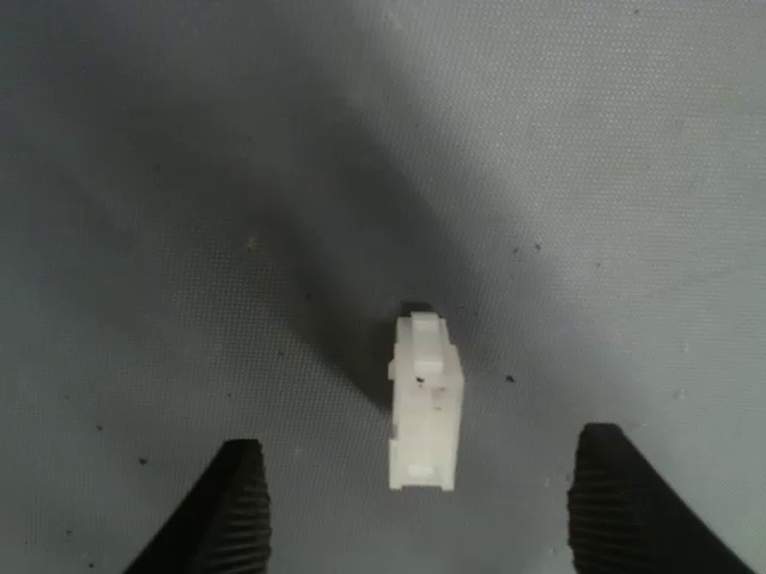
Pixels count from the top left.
The physical width of the white terminal comes out to 1.2cm.
At its longest, the white terminal measures roughly 3.3cm.
